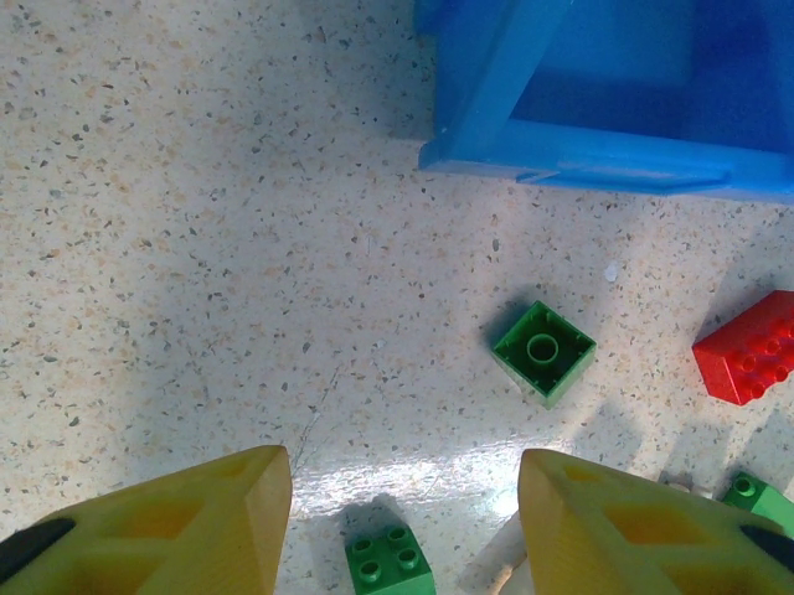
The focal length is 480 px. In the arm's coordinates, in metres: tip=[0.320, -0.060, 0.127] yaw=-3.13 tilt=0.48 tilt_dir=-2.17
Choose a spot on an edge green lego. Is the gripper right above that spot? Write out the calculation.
Edge green lego: at (387, 564)
Spot straight below the gripper: (327, 355)
Error right in the picture ≈ 0.021 m
Error up in the picture ≈ -0.086 m
Picture right, in the arm's axes = (cos(yaw), sin(yaw)) = (cos(-3.13), sin(-3.13)) = (-1.000, -0.012)
Picture up, in the arm's axes = (-sin(yaw), cos(yaw)) = (0.012, -1.000)
Move = error right × picture right + error up × picture up = 0.021 × (-1.000, -0.012) + (-0.086) × (0.012, -1.000) = (-0.022, 0.086) m
New position = tip + move = (0.320, -0.060) + (-0.022, 0.086) = (0.298, 0.026) m
Distance to move = √((-0.022)² + 0.086²) = 0.089 m
Lined up (within 0.02 m)? 0.089 ≥ 0.02, so no
